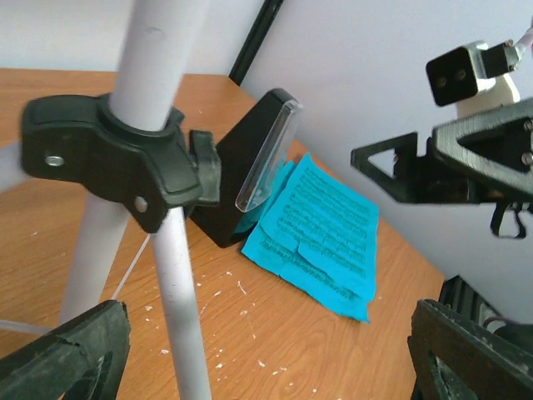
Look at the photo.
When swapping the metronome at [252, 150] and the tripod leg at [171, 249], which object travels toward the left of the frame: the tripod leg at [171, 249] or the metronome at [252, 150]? the metronome
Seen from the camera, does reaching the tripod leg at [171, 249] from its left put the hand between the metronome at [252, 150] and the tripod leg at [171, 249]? no
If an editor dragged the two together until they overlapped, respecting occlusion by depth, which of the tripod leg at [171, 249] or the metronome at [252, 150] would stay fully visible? the tripod leg
